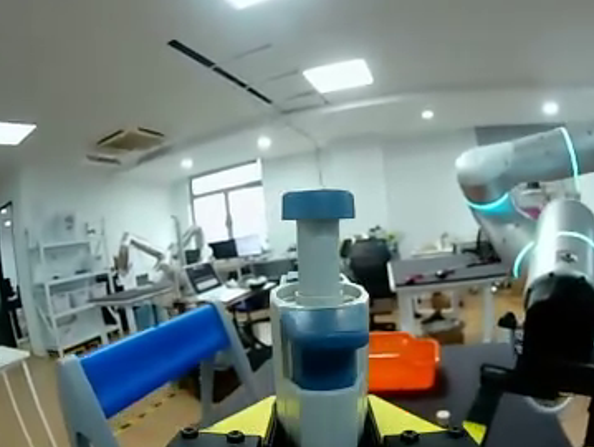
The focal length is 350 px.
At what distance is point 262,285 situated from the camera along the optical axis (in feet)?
8.410

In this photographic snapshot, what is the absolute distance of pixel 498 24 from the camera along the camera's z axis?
2.194m

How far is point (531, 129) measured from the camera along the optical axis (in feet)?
15.401

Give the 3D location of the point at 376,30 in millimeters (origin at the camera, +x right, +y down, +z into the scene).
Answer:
(599, -1569, 2473)

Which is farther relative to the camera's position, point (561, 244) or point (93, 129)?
point (93, 129)

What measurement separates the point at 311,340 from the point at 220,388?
2715mm

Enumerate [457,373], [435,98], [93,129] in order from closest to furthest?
[457,373] < [93,129] < [435,98]

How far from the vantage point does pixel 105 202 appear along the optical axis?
16.437 ft

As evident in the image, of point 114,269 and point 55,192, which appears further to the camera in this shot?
point 114,269

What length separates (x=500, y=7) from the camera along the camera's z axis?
195.2 cm

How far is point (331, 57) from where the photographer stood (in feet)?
9.532

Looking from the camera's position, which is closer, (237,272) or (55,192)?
(55,192)

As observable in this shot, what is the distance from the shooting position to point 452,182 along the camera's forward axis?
5107 mm

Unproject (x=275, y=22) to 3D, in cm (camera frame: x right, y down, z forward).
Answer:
(-17.6, -147.3, 226.2)

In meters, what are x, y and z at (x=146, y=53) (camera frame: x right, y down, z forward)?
(-1.160, -1.334, 2.311)

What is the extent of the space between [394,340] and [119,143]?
14.360 feet

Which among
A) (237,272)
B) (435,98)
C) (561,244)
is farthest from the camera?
(237,272)

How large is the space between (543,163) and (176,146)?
15.773ft

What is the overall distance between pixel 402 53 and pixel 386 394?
305.3cm

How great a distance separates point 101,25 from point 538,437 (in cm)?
273.8

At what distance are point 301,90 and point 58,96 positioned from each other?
2.453 metres

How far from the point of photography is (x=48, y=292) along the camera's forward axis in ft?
11.630

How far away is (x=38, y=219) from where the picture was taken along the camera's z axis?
3862 mm
